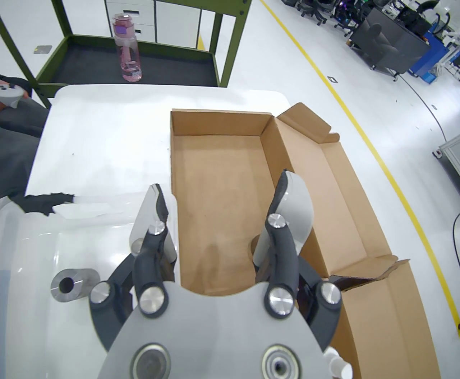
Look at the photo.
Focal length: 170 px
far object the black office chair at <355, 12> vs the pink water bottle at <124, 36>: black office chair
